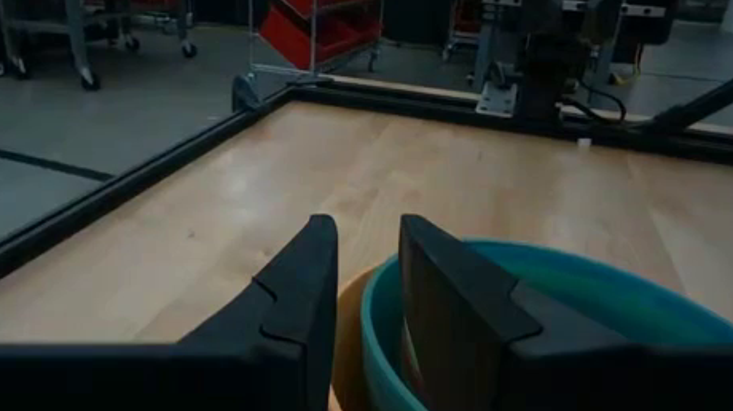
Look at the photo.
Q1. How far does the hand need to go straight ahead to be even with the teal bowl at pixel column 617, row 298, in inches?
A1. 4.0 in

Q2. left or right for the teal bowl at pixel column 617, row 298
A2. right

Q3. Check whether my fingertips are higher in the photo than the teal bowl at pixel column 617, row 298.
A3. yes

